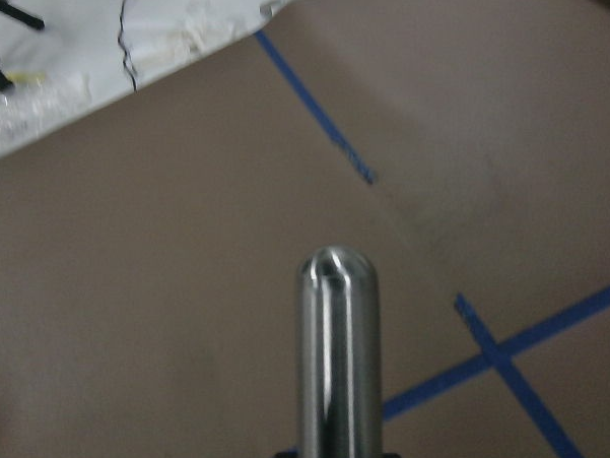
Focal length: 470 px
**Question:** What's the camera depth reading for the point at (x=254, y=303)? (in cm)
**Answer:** 35.6 centimetres

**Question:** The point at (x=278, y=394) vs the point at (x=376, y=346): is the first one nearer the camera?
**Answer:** no

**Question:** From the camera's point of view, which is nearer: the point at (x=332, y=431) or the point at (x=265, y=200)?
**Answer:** the point at (x=332, y=431)

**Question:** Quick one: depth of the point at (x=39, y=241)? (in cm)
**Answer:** 46.2 centimetres

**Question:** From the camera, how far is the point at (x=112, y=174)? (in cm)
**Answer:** 49.3 centimetres

